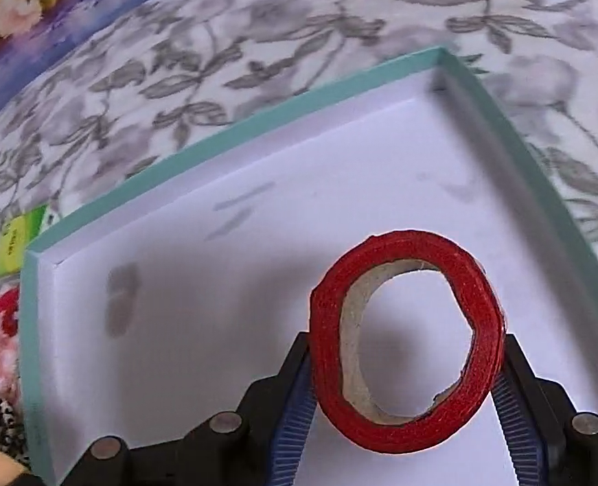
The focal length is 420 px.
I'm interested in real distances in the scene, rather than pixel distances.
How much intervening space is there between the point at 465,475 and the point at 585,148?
0.17 meters

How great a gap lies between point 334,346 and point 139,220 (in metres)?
0.19

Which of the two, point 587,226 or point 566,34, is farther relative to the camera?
point 566,34

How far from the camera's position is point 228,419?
8.3cm

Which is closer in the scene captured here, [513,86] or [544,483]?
[544,483]

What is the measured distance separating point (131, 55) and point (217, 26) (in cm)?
10.1

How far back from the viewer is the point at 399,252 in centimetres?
10.4

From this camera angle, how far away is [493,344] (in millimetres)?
89

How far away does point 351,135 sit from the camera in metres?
0.22

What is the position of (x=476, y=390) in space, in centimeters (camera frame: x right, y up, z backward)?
(4.0, -3.5, -8.7)

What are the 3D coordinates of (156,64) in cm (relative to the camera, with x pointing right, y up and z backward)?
(-13.2, 15.1, -33.3)

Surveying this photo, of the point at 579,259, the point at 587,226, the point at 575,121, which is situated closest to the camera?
the point at 579,259

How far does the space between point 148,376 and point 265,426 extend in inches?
5.89

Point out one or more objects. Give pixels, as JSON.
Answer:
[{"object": "red tape ring", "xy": [408, 342]}]

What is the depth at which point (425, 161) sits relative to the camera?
20.2 cm

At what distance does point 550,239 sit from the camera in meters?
0.15

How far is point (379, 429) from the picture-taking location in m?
0.09

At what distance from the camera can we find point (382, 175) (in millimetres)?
207
